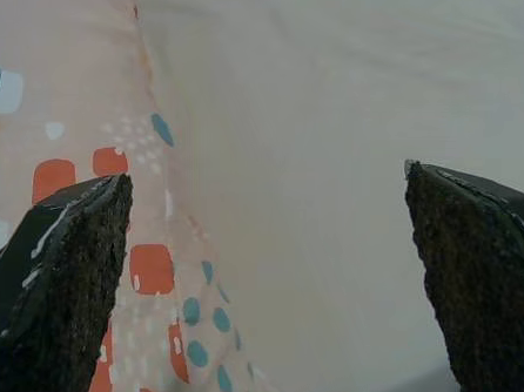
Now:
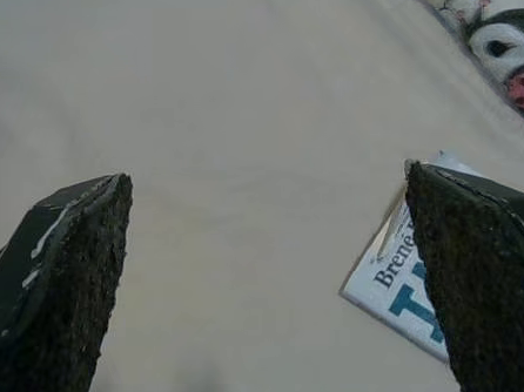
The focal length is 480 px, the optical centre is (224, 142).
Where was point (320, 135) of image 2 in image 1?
[487, 15]
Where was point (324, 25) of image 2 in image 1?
out of view
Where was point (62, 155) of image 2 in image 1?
[277, 34]
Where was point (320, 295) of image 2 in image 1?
out of view
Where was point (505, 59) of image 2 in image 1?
out of view
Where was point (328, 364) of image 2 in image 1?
out of view
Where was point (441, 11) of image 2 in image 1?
out of view
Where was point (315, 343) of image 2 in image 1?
out of view
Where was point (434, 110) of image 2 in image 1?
out of view
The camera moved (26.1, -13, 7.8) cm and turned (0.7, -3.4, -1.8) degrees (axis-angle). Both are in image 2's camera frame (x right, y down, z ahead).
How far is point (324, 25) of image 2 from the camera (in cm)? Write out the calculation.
In image 1: out of view, so can't triangulate
Depth ≈ 58.5 cm
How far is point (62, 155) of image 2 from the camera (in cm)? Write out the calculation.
In image 1: (277, 34)
Lens distortion: small
With the camera's turn undone = (277, 34) rotated by (-0.7, 3.4, 1.8) degrees = (309, 41)
Parallax in x = 309 - 62 = 247 px
Pixels from centre = 309 - 224 = 85 px
Depth = (focal length * move right - pixels from centre * move ahead) / parallax = (480 * 26.1 - 85 * 7.8) / 247 = (12528 - 663) / 247 = 11865 / 247 = 48.0 cm
